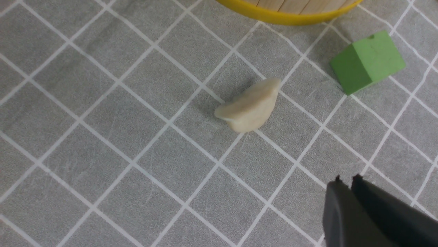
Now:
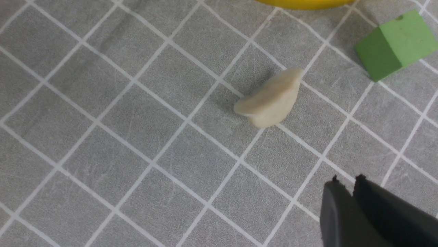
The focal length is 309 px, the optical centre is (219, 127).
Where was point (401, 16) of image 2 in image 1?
[373, 35]
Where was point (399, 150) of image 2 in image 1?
[368, 159]
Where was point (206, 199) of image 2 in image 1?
[184, 200]
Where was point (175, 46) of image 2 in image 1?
[160, 51]
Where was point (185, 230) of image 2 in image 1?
[162, 229]
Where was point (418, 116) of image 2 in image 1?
[386, 128]
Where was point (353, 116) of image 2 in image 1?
[326, 125]
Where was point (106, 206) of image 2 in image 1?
[84, 203]
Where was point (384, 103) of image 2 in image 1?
[355, 115]
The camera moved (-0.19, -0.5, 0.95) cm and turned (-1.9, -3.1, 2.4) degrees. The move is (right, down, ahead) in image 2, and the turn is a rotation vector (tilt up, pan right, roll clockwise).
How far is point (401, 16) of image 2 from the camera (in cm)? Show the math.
Match in image 1: (373, 35)
Lens distortion: small
Without the rotation = (373, 35) rotated by (1.9, 3.1, -2.4) degrees = (392, 14)
Disparity in x = 392 − 401 = -9 px, too small to triangulate
Depth by eye ≈ 22.3 cm
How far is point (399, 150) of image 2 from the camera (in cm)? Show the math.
Match in image 1: (368, 159)
Lens distortion: small
Without the rotation = (368, 159) rotated by (1.9, 3.1, -2.4) degrees = (390, 143)
Disparity in x = 390 − 399 = -9 px, too small to triangulate
Depth by eye ≈ 24.4 cm
